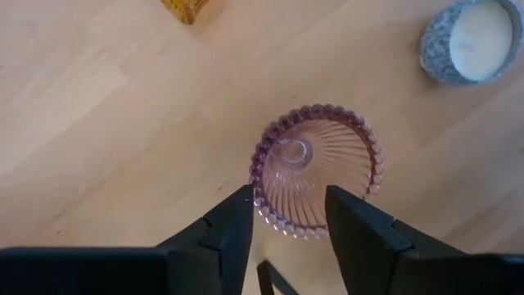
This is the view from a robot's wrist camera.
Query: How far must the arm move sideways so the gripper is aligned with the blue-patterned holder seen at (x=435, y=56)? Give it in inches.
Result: That's 4.5in right.
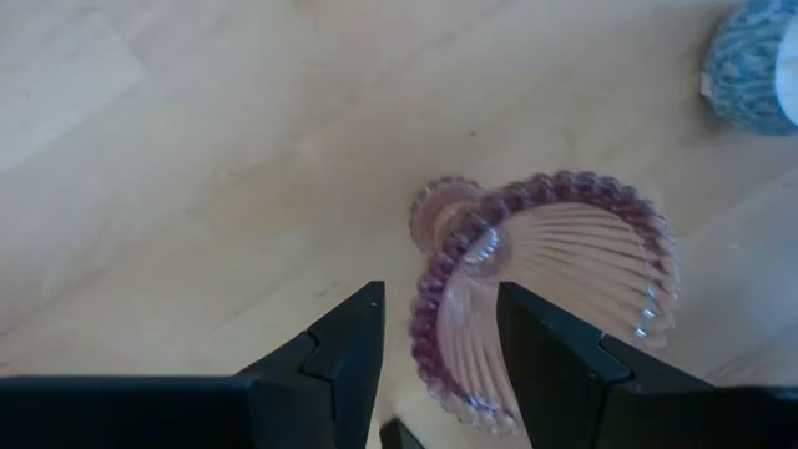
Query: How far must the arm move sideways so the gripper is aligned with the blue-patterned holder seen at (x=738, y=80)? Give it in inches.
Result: That's 4.9in right.
